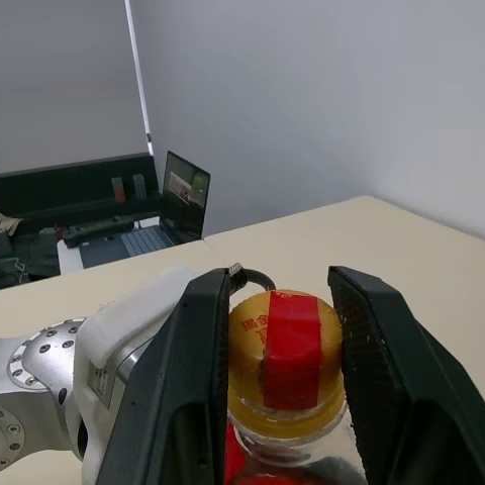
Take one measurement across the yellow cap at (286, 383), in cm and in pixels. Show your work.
True span ≈ 3.2 cm
Endpoints: (286, 290), (286, 437)
Span in pixels = 437 − 290 = 147 px
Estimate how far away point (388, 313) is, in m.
0.074
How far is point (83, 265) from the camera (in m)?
0.867
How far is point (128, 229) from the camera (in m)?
0.988
